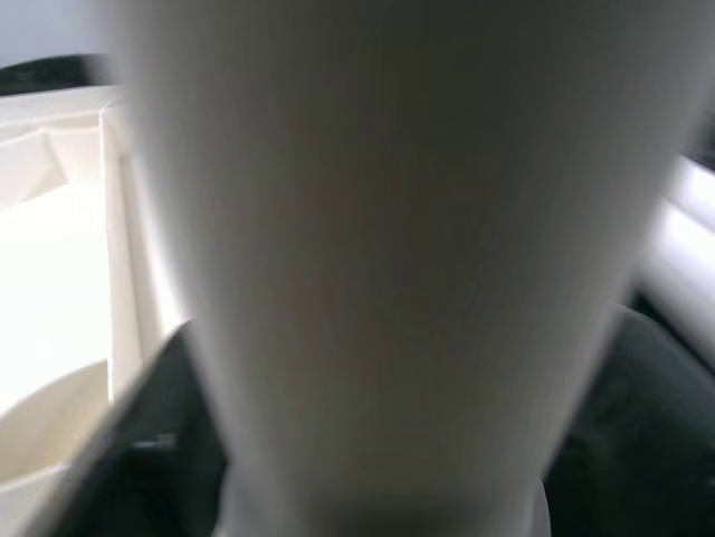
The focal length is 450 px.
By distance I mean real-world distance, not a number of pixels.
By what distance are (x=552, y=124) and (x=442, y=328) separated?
0.026 meters

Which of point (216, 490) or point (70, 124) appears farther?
point (70, 124)

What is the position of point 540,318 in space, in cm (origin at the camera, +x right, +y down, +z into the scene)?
(2.4, 0.7, 5.9)

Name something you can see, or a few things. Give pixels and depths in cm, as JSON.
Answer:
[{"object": "blurred white plastic leg tube", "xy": [380, 247], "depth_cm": 5.0}]

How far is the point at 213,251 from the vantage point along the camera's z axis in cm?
6.1

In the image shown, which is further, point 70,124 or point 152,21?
point 70,124

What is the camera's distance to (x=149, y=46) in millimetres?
70

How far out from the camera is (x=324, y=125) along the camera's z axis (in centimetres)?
4.6

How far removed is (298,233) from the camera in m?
0.051

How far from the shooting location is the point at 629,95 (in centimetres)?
6.1

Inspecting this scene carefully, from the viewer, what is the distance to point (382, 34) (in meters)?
0.042

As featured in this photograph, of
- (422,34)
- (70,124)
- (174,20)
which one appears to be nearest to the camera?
(422,34)

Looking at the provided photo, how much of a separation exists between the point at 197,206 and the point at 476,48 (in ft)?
0.132

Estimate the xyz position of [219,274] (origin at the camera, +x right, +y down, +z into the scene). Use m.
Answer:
(-0.019, 0.002, 0.062)

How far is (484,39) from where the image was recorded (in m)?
0.043

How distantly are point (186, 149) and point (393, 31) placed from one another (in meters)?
0.034

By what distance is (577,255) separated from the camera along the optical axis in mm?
64
